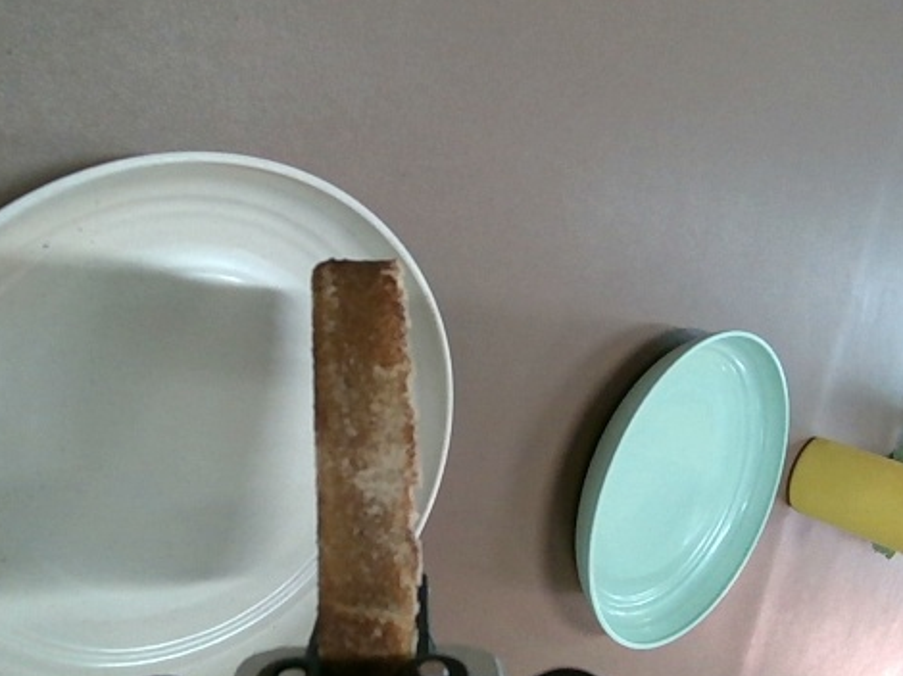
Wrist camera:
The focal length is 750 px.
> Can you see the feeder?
No.
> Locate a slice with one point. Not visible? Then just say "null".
(366,482)
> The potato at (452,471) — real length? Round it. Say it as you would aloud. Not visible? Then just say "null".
null
